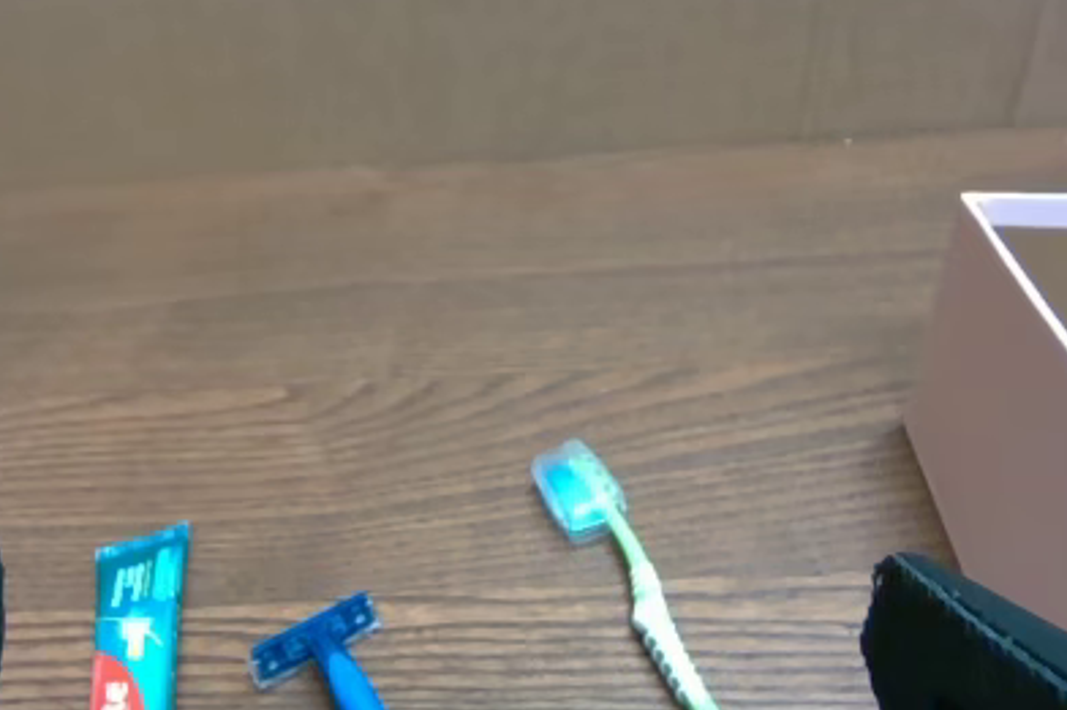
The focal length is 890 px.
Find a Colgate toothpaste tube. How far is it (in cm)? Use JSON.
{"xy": [140, 567], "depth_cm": 30.5}
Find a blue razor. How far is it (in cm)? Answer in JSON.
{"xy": [344, 624], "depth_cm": 28.2}
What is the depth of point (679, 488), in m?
0.334
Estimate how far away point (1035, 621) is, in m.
0.075
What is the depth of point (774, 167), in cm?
57.0
